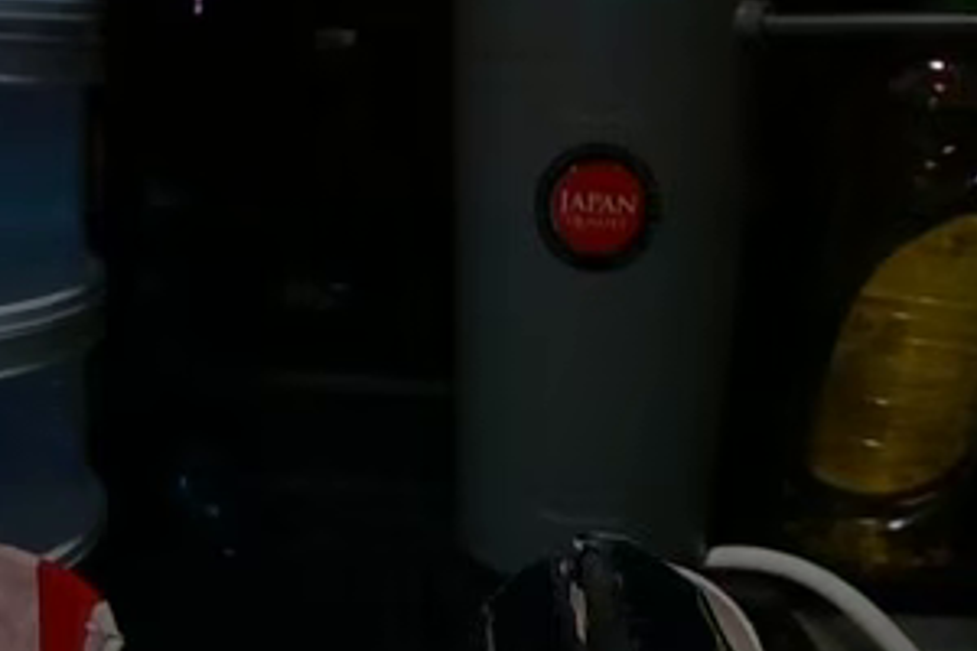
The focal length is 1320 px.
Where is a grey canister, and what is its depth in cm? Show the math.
Position in the image: (600, 268)
Edge pixels: (457, 275), (734, 275)
Span in the image = 734 - 457 = 277 px
Actual span ~ 10.9 cm
Depth = focal length * actual span / span in the image = 1320 * 10.9 / 277 = 51.9 cm
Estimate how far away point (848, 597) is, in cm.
55.3
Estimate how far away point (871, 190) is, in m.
0.575
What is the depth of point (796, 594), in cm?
56.8
